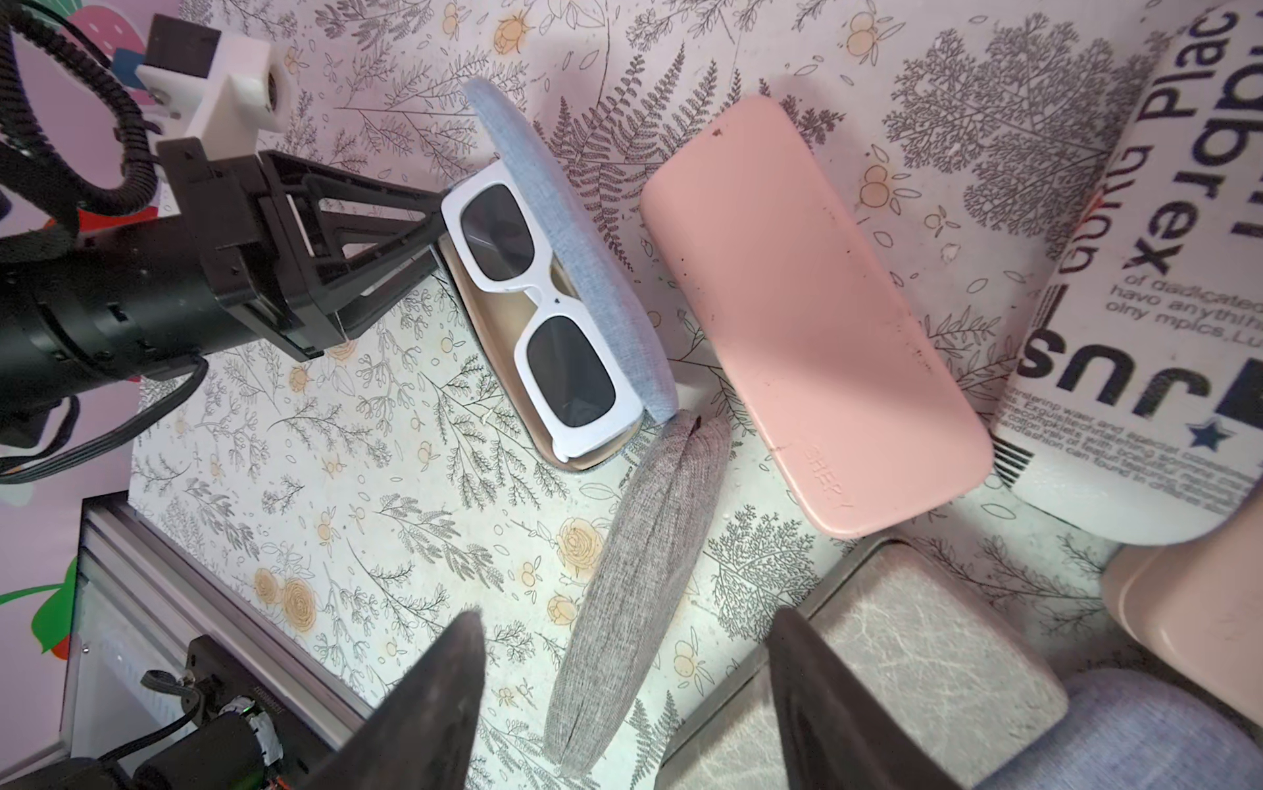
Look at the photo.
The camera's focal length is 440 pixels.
What does the pink case at pixel column 814, row 307 measure lengthwise? -> Approximately 0.166 m.
Distance of the pink case at pixel column 814, row 307 from the lens? -> I'd say 0.174 m.
What's the range from the camera to the white printed case at pixel column 1149, row 274? -> Depth: 0.139 m.
At what distance from the camera does the grey fabric case at pixel column 636, row 567 appear? -> I'd estimate 0.192 m.
